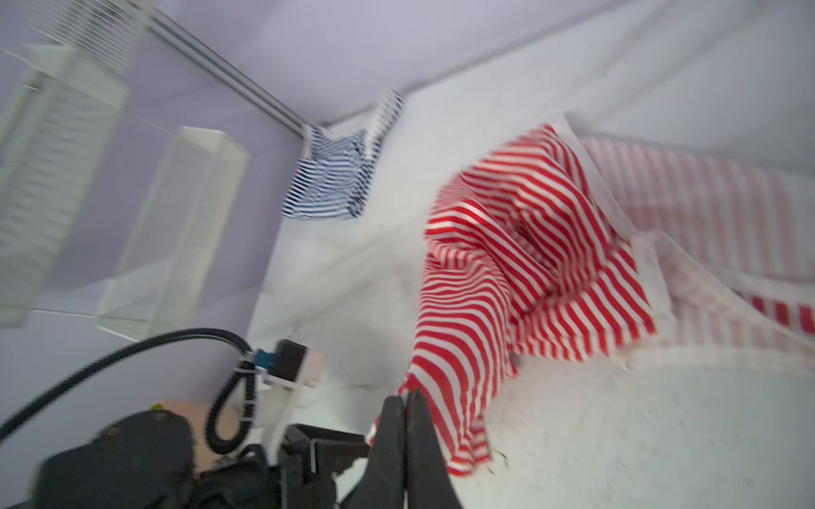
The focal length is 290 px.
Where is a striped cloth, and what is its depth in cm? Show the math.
Location: (575, 253)
Opposite edges: (558, 121), (629, 365)
Size in pixels = √((629 − 558)² + (365 − 121)²) = 254 px
Physical size ≈ 22.0 cm
Depth = focal length × physical size ÷ size in pixels = 290 × 22.0 ÷ 254 = 25.1 cm
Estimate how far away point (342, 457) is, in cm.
25.2
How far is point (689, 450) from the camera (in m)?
0.187
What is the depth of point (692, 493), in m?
0.182
